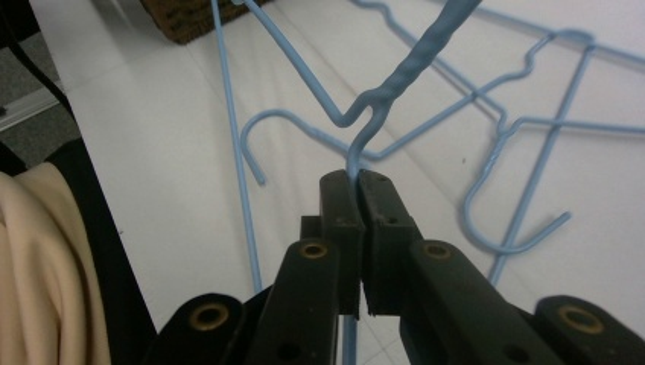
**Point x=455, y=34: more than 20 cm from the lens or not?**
yes

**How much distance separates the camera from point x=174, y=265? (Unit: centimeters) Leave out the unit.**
21.3

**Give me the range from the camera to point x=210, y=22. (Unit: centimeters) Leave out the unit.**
28.9

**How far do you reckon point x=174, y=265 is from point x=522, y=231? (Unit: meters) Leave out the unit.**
0.225

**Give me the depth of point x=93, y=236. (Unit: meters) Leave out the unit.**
0.301

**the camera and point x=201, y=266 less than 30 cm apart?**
yes

